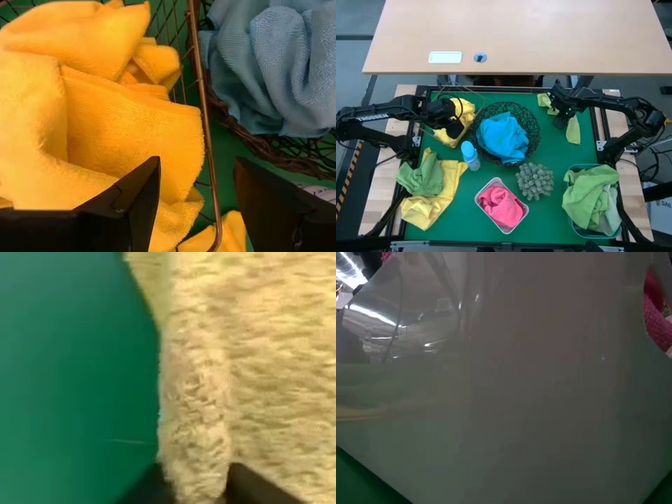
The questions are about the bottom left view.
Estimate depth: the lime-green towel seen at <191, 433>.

3.8 in

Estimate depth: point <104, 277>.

5.3 in

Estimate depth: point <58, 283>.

5.2 in

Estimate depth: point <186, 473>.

3.7 in

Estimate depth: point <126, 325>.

5.4 in

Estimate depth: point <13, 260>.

5.0 in

